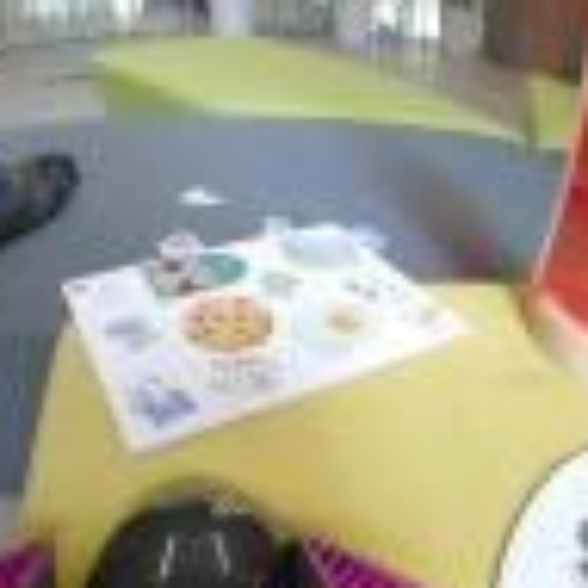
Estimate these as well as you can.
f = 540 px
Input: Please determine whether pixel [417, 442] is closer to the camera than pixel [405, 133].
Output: Yep
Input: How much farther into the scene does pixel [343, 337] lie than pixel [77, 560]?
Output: Roughly 4.8 inches
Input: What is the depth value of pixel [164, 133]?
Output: Roughly 26.6 inches
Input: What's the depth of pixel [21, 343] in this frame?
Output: Roughly 14.6 inches
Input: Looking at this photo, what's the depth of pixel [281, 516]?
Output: Roughly 8.2 inches
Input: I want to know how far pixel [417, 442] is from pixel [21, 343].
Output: Roughly 11.6 inches
